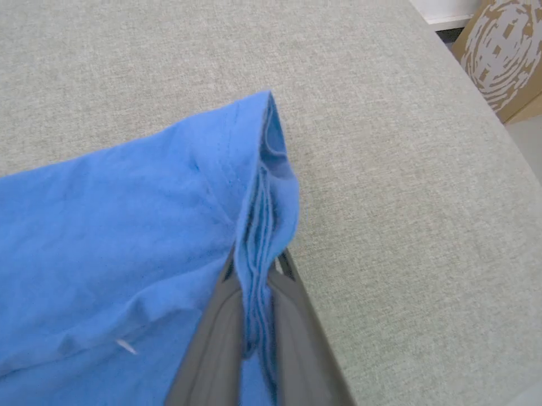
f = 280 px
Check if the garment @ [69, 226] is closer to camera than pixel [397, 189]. Yep
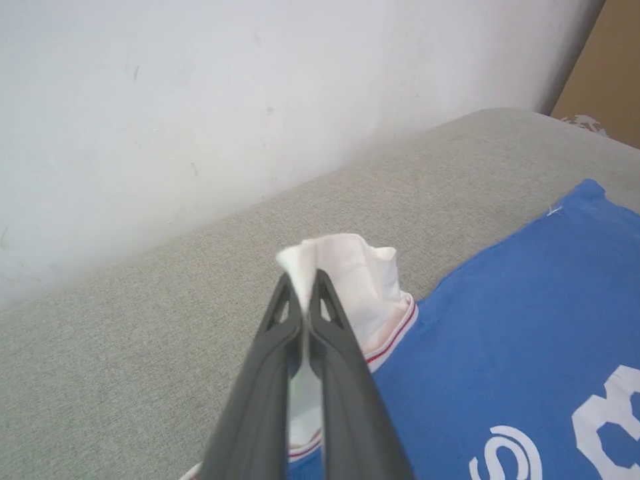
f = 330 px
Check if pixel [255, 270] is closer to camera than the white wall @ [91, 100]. Yep
